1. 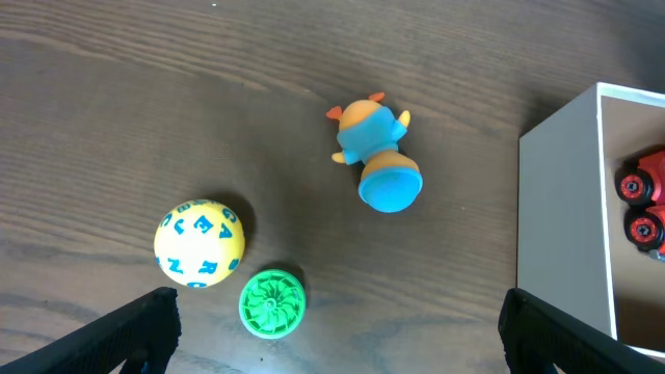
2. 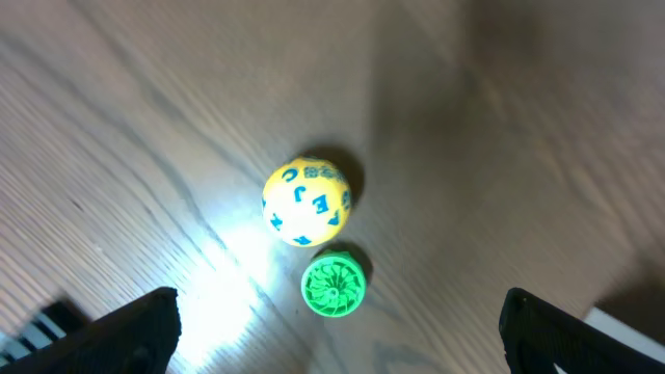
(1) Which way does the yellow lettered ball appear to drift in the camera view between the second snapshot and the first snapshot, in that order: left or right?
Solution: left
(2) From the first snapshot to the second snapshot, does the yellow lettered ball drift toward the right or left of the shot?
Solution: right
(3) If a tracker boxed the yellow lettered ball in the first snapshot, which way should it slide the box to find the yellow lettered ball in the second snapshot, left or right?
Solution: right
